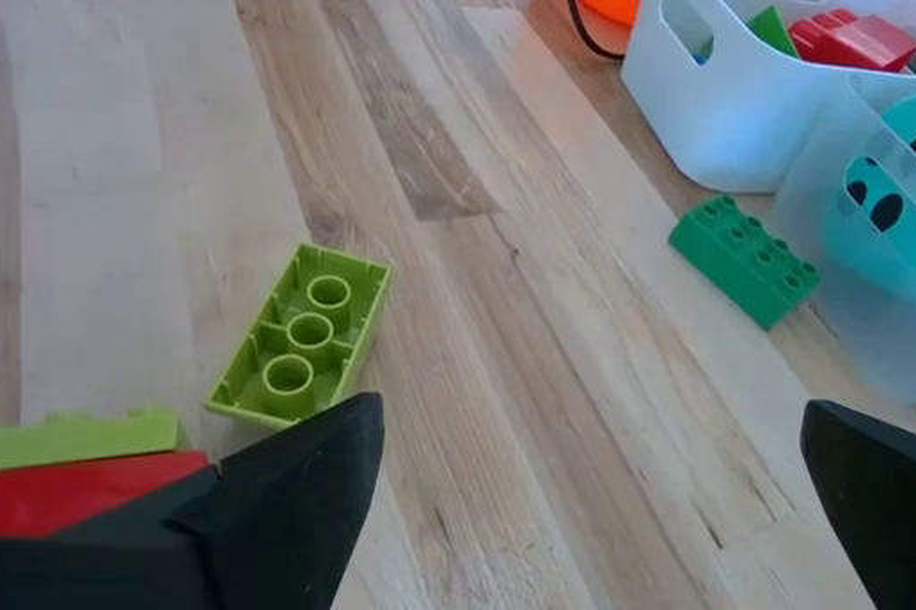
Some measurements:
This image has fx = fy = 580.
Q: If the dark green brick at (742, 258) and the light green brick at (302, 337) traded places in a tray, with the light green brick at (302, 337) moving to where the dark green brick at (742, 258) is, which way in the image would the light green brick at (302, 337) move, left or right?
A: right
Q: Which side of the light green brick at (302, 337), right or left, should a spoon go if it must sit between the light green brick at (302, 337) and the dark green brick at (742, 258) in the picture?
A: right
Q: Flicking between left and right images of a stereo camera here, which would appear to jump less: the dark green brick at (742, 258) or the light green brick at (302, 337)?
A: the dark green brick
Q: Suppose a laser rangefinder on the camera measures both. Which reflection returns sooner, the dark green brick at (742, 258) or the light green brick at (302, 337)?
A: the light green brick
